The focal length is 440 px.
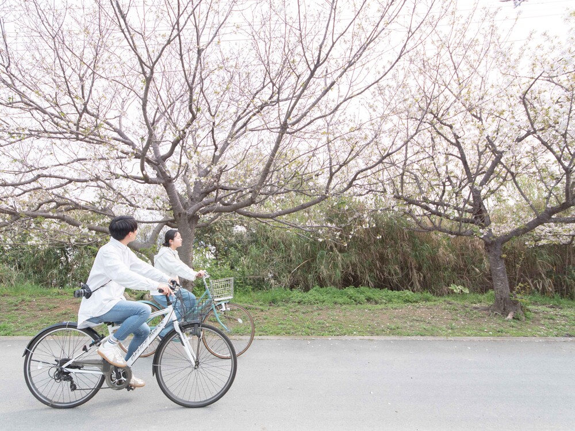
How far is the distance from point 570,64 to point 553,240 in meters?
3.70

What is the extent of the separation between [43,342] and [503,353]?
5.30 meters

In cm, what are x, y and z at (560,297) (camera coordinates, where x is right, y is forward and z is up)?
(579, 938, -175)

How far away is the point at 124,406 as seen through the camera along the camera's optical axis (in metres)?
4.04

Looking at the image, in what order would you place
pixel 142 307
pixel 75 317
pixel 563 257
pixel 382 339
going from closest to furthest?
1. pixel 142 307
2. pixel 382 339
3. pixel 75 317
4. pixel 563 257

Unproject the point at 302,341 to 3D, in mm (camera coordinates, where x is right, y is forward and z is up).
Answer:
(206, 6219, -1768)

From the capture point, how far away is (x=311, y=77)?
18.9 feet

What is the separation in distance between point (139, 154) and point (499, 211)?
7.47 m

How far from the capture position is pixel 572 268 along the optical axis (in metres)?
9.58

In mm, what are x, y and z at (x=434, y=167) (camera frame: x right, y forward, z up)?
(2552, 7676, 834)

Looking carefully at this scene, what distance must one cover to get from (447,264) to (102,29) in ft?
26.5

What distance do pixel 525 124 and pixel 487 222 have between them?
1763 millimetres

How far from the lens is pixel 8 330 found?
6.72 metres

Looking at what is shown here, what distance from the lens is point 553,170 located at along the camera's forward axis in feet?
22.8

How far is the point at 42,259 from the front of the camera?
10.9m

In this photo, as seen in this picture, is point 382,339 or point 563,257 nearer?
point 382,339

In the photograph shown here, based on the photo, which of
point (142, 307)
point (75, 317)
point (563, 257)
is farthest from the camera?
point (563, 257)

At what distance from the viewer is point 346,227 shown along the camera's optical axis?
9.86 metres

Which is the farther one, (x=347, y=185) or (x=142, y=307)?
(x=347, y=185)

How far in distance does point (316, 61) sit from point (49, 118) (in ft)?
12.8

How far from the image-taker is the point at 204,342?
13.6 ft

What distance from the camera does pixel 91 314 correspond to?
3.86m

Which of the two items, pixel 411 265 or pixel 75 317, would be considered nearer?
pixel 75 317
